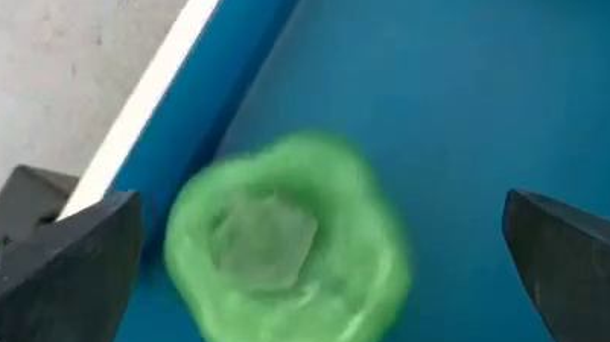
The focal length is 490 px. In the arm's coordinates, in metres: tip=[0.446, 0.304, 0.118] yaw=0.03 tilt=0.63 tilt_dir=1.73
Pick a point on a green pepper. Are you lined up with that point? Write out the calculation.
Green pepper: pixel (286, 250)
Going straight down, the gripper lands at: (325, 227)
Error right in the picture ≈ -0.010 m
Error up in the picture ≈ -0.006 m
Picture right, in the arm's axes = (cos(yaw), sin(yaw)) = (cos(0.03), sin(0.03)) = (1.000, 0.030)
Picture up, in the arm's axes = (-sin(yaw), cos(yaw)) = (-0.030, 1.000)
Move = error right * picture right + error up * picture up = -0.010 * (1.000, 0.030) + (-0.006) * (-0.030, 1.000) = (-0.010, -0.006) m
New position = tip + move = (0.446, 0.304) + (-0.010, -0.006) = (0.436, 0.298) m
Distance to move = sqrt((-0.010)^2 + (-0.006)^2) = 0.012 m
Lined up (within 0.02 m)? 0.012 < 0.02, so yes
